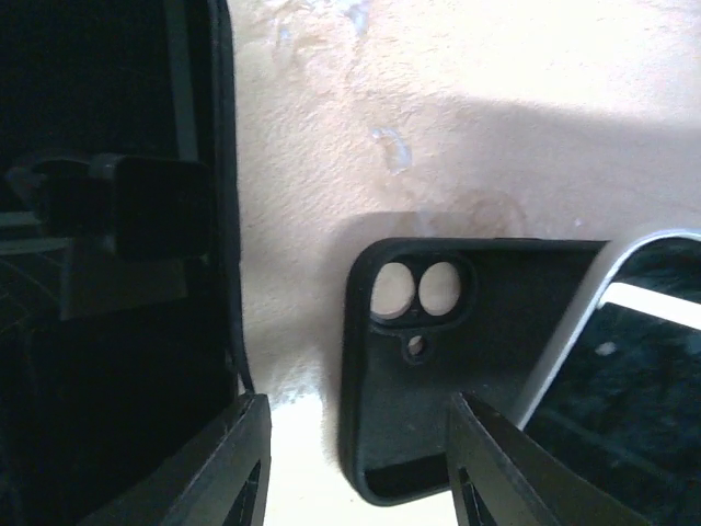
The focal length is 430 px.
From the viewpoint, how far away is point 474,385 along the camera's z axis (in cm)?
13.9

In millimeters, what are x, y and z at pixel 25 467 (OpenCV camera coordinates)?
(-64, 40, 83)

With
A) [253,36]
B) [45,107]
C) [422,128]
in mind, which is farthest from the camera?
[422,128]

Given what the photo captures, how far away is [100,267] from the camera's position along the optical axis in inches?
3.25

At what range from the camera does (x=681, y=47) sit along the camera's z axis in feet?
0.578

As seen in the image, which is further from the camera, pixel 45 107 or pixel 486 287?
pixel 486 287

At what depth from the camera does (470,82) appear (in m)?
0.130

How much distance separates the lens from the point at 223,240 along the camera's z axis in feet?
0.301

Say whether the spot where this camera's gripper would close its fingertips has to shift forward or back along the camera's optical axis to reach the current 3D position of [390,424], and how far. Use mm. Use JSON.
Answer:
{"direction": "forward", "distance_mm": 31}

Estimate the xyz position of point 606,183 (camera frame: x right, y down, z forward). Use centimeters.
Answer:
(9.8, -3.1, 16.3)

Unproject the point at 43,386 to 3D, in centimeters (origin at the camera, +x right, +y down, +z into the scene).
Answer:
(-6.0, 2.4, 8.3)

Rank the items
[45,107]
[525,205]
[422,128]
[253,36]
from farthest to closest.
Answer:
1. [525,205]
2. [422,128]
3. [253,36]
4. [45,107]

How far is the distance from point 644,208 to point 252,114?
16.4 cm

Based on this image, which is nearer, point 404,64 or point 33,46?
point 33,46

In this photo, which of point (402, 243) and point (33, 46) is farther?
point (402, 243)

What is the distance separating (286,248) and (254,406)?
40mm

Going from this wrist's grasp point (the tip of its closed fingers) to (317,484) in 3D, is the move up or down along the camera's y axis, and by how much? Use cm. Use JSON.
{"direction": "down", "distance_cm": 2.9}

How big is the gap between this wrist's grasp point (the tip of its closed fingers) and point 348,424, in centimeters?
2.8

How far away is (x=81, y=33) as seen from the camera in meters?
0.078

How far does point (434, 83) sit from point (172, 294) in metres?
0.092

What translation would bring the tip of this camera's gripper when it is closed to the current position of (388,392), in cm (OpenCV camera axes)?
(0.9, 0.4, 3.0)

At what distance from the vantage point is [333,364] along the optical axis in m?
0.119

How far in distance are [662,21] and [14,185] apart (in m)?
0.221

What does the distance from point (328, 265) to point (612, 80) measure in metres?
0.133

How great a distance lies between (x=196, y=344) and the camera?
0.094 metres

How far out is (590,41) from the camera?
0.152 meters
